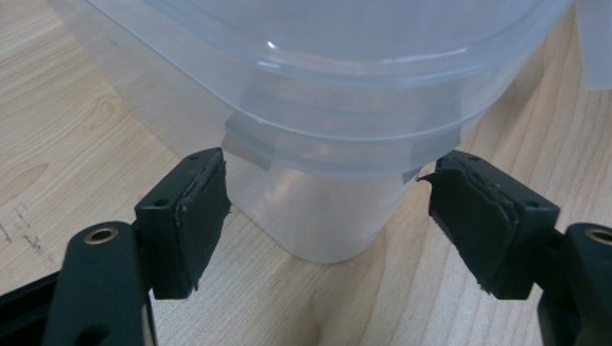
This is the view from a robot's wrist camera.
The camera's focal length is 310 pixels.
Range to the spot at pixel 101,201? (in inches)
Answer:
around 6.1 inches
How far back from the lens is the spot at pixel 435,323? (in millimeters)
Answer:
around 126 millimeters
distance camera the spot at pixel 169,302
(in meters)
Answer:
around 0.131 meters
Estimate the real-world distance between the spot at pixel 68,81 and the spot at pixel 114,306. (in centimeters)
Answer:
around 20.5 centimeters
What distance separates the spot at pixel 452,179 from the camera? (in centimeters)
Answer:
around 8.9 centimeters
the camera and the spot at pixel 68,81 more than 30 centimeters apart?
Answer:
no
